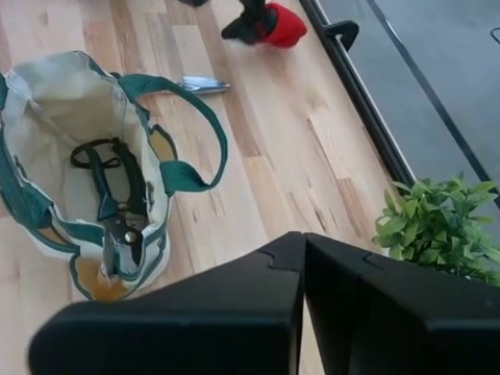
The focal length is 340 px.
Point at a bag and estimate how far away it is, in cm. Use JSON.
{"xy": [68, 105], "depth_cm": 32.7}
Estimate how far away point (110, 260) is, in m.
0.254
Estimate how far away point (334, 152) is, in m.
0.523
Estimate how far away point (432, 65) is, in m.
2.323
